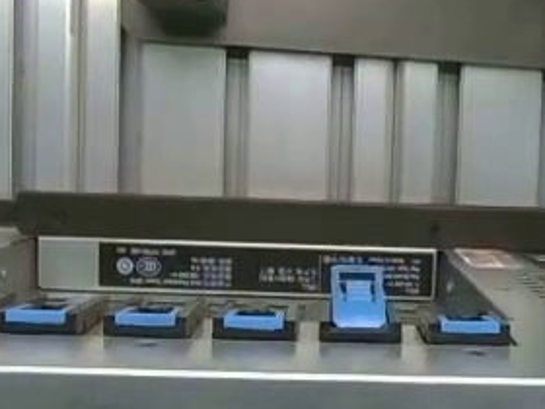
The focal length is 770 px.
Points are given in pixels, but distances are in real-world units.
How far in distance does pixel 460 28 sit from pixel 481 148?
4.6 cm

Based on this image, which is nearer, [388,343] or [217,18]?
[388,343]

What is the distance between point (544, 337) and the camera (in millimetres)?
149

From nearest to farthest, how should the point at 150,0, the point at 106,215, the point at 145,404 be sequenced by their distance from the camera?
the point at 145,404, the point at 150,0, the point at 106,215

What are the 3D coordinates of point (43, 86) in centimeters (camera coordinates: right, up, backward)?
(-8.6, 4.5, -29.8)

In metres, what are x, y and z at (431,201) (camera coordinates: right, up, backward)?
(0.061, 0.001, -0.289)

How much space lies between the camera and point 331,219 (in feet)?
0.91

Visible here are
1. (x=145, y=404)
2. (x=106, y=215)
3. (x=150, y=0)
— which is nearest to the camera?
(x=145, y=404)

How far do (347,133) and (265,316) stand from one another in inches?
6.11

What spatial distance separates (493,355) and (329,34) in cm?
17.6

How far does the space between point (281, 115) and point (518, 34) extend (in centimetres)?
9.5

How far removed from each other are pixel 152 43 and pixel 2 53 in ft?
0.18

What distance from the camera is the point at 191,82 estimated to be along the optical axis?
294mm

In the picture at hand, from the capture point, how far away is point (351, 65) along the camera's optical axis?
0.950 ft

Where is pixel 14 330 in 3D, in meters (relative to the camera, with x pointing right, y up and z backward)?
(-0.047, -0.023, -0.147)

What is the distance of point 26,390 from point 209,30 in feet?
0.61

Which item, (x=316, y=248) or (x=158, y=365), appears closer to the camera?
(x=158, y=365)

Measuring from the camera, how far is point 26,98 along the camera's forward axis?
0.30 m

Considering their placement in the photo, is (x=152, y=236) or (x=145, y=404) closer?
(x=145, y=404)

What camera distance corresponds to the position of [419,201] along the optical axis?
289mm

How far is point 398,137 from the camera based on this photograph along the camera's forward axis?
289 millimetres

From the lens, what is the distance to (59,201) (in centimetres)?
28.5

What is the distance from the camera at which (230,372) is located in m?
0.12
